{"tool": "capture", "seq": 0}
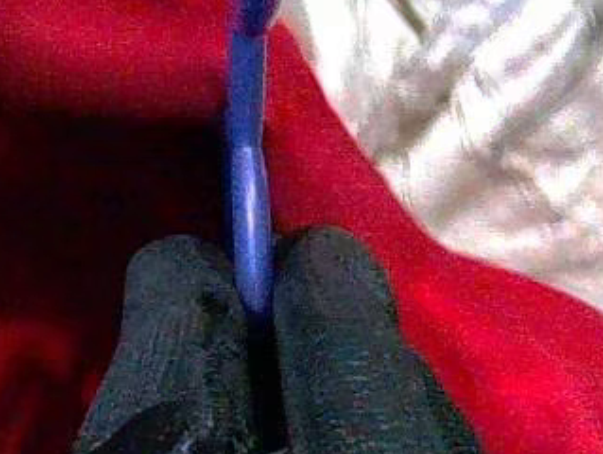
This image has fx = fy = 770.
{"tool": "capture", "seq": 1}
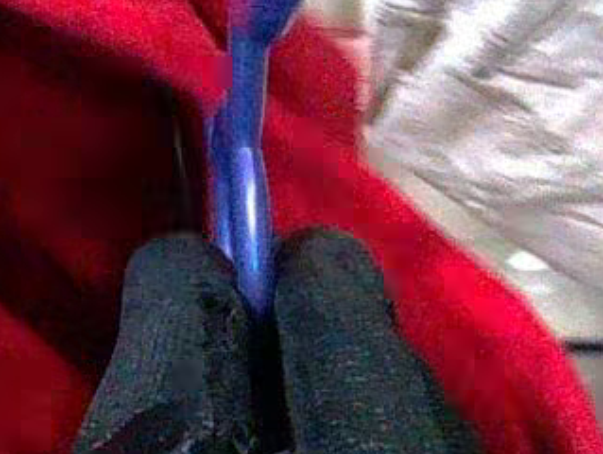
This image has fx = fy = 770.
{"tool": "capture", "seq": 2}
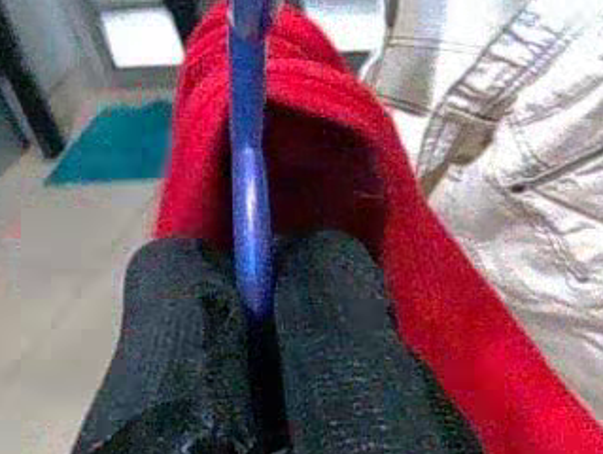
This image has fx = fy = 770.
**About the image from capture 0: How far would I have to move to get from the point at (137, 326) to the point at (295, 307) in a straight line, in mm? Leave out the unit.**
16

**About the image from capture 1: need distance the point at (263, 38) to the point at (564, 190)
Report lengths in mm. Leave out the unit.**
502

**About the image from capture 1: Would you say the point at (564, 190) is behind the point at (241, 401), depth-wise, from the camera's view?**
Yes

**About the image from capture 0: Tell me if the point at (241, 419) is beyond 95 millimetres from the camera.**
No

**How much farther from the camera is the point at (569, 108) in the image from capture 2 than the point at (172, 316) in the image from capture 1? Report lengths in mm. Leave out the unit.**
392

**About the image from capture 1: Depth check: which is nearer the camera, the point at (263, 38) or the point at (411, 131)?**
point at (263, 38)

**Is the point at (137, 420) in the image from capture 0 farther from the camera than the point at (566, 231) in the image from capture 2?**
No

